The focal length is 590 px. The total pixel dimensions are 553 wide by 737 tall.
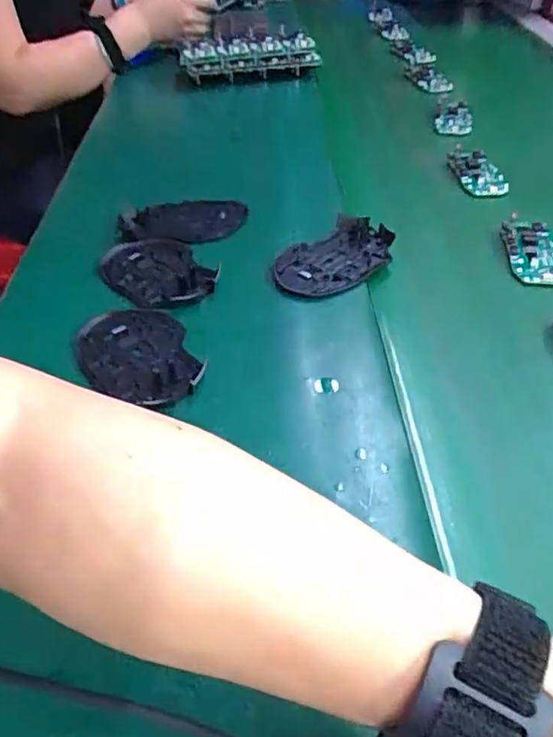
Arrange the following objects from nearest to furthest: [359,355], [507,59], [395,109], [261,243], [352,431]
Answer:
[352,431]
[359,355]
[261,243]
[395,109]
[507,59]

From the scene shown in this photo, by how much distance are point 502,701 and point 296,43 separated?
84.4 cm

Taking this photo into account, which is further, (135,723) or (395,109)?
(395,109)

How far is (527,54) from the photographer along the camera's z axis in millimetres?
877

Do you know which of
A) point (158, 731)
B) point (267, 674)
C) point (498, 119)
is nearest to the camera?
point (267, 674)

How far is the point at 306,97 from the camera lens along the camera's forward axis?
854mm

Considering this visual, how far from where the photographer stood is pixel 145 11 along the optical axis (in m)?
0.937

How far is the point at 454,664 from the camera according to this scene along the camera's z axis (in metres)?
0.162

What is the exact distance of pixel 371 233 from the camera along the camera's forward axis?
506mm

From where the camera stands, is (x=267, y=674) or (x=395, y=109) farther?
(x=395, y=109)

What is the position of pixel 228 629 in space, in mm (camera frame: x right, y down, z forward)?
(-14, 78, 177)

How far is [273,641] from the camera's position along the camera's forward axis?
175 mm

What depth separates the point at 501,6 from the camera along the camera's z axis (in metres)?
1.123

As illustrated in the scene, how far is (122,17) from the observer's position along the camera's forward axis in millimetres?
1019

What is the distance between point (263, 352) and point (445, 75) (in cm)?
57.2

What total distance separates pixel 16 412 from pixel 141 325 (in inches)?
9.96

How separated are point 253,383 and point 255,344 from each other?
36 mm

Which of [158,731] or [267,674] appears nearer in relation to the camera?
[267,674]

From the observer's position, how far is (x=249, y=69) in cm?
81.8

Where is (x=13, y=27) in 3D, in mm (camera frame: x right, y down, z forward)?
(-364, -474, 829)

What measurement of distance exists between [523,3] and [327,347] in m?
0.984

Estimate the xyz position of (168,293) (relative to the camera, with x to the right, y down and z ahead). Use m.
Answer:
(-0.086, -0.060, 0.471)

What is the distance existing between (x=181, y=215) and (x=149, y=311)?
14.3 cm
